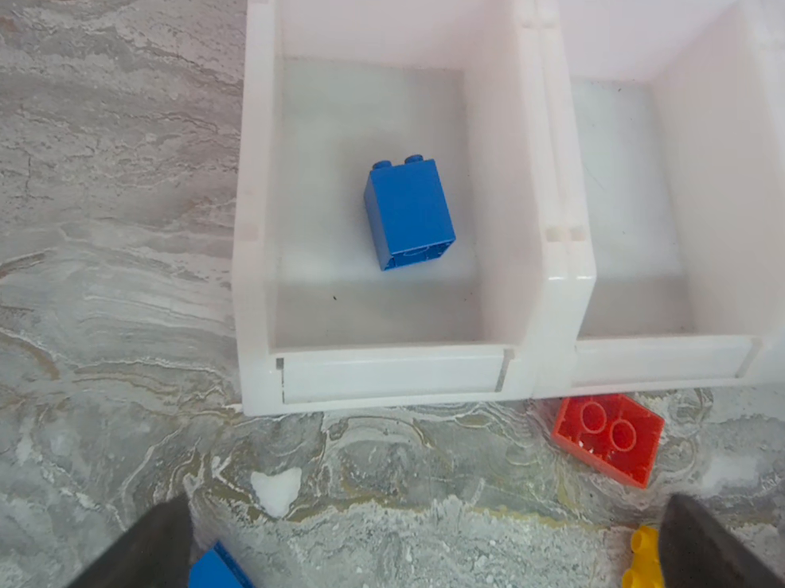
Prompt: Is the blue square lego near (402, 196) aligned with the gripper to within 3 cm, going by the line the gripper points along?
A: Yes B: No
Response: A

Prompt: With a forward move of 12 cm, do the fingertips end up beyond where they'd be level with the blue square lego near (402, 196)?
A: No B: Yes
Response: A

